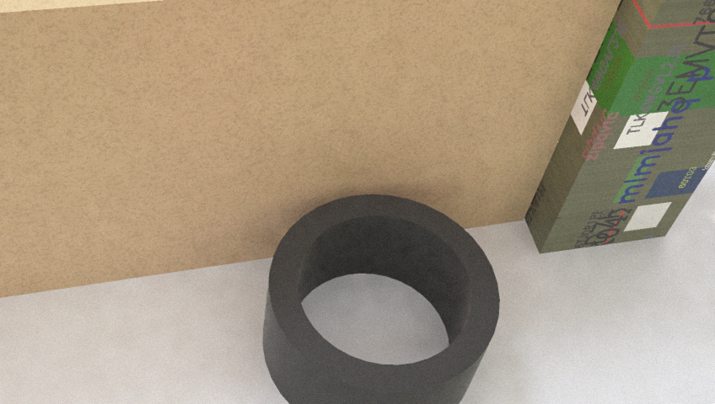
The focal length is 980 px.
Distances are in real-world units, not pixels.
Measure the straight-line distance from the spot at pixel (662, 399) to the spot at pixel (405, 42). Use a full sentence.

Measured in 3D, the distance from the spot at pixel (662, 399) to the spot at pixel (405, 42) is 0.214 meters.

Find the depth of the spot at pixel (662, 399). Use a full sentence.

The distance from the camera to the spot at pixel (662, 399) comes out to 0.463 meters.

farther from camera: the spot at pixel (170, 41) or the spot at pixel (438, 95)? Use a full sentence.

Checking the spot at pixel (170, 41) against the spot at pixel (438, 95), the farther from the camera turns out to be the spot at pixel (438, 95).

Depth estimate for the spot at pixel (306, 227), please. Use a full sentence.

From where the picture was taken, the spot at pixel (306, 227) is about 0.437 meters away.

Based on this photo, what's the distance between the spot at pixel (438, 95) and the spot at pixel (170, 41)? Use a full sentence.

Between the spot at pixel (438, 95) and the spot at pixel (170, 41), the distance is 0.121 meters.

